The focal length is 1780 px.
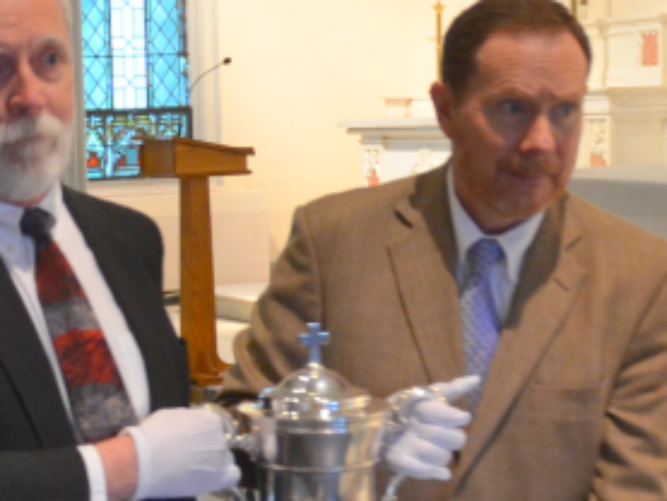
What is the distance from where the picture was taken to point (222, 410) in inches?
67.6

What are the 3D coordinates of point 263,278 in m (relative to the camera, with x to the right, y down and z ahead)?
(-0.52, 0.21, 13.41)

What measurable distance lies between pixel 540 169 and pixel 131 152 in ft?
39.6

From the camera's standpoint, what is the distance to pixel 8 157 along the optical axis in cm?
166

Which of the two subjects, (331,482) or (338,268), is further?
(338,268)

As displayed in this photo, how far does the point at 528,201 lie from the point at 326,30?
12211mm

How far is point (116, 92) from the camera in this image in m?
13.7

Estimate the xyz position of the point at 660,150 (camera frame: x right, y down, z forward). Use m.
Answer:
(1.95, -0.59, 11.38)

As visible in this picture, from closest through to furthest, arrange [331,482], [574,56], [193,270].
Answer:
[331,482], [574,56], [193,270]

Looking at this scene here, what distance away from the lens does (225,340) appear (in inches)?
421

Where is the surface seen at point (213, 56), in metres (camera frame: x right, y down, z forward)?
(-0.92, -1.47, 13.76)

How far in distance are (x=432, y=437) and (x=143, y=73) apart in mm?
12336

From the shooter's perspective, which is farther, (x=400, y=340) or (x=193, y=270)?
(x=193, y=270)

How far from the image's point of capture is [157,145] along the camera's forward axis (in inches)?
236

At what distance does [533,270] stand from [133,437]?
0.57 meters

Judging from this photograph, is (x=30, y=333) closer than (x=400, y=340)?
Yes

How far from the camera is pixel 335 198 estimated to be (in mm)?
2089

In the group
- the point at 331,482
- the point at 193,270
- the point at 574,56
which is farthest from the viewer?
the point at 193,270

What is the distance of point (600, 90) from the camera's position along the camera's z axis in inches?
444

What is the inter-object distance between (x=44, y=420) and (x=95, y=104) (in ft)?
39.9

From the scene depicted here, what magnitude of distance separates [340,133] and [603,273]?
39.8ft

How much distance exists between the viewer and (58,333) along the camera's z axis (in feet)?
5.65

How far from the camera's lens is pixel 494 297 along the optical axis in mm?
2022
